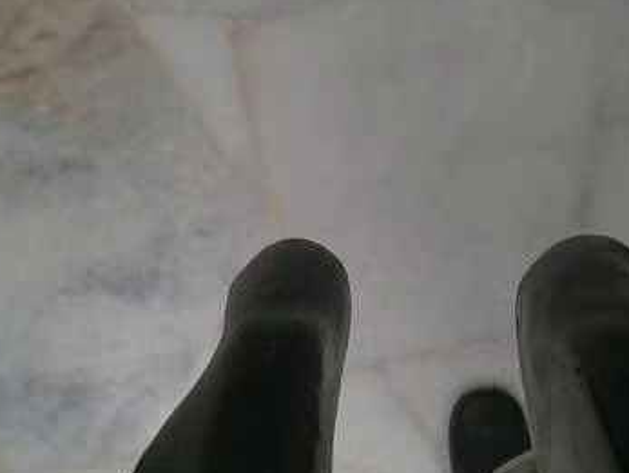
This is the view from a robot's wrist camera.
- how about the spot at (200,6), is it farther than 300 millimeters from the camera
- Yep.
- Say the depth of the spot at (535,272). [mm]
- Approx. 110 millimeters.
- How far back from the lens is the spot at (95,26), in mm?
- Approx. 636 millimeters.
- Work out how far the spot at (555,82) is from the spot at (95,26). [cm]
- Approx. 38.5 centimeters.
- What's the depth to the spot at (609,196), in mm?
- Approx. 590 millimeters.
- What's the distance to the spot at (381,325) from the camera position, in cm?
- Approx. 61.1 centimeters.
